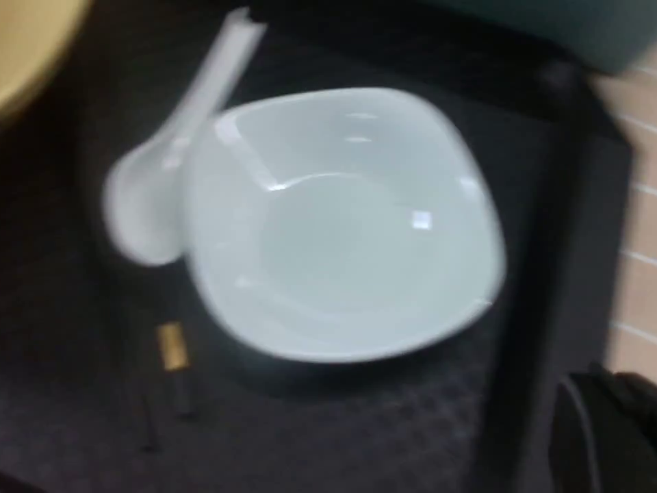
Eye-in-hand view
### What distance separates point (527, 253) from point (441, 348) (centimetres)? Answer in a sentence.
In the real scene, point (527, 253) and point (441, 348) are separated by 6.6 cm, point to point.

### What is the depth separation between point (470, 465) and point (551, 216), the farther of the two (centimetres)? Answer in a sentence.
The front-to-back separation from point (470, 465) back to point (551, 216) is 4.3 cm.

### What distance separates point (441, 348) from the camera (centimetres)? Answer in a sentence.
The camera sees point (441, 348) at a depth of 27.1 cm.

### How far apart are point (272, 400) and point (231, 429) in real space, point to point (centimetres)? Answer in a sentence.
As the crow flies, point (272, 400) to point (231, 429) is 1.9 cm.

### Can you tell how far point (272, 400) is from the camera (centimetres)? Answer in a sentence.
From the lens, point (272, 400) is about 25.9 cm away.

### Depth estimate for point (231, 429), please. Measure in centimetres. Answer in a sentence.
The camera sees point (231, 429) at a depth of 25.3 cm.

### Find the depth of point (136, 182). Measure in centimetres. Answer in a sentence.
From the viewpoint of this photo, point (136, 182) is 26.8 cm away.

